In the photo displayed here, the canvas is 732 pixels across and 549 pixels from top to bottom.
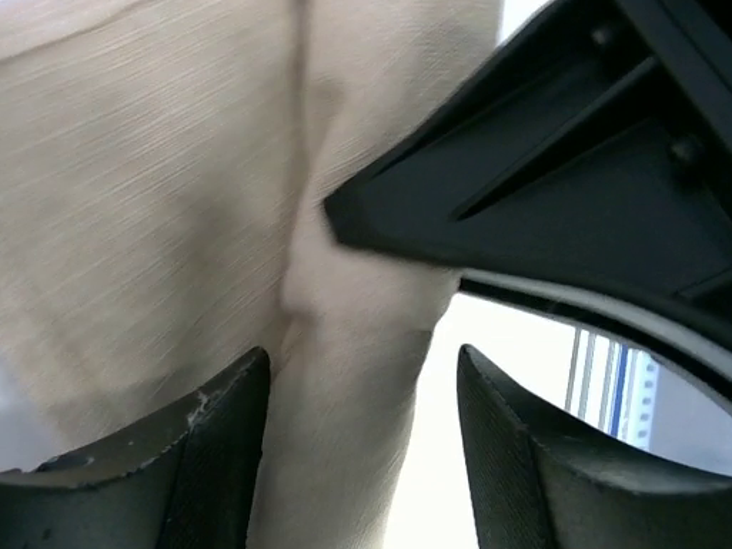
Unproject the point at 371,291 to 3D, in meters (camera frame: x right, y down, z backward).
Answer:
(0.001, 0.004, -0.128)

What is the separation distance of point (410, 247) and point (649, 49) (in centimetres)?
5.8

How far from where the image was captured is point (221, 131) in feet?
0.454

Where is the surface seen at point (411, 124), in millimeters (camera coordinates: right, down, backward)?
(12, -38, -144)

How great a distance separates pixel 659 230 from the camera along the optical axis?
10.0 centimetres

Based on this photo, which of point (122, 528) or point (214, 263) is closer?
point (122, 528)

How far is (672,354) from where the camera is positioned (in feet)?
0.396

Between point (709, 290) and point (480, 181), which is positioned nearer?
point (709, 290)

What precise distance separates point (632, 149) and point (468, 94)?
0.037 meters

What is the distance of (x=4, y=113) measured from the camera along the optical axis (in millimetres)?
105

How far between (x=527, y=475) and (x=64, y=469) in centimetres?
6.5

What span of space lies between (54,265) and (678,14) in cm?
12.6

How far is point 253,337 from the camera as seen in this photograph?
0.486ft

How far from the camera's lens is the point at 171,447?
8.4 cm

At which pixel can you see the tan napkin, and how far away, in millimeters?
(113,186), 120 millimeters

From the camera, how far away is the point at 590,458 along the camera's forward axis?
0.258 feet

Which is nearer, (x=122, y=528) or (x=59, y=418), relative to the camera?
(x=122, y=528)

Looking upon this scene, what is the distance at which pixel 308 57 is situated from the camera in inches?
6.00
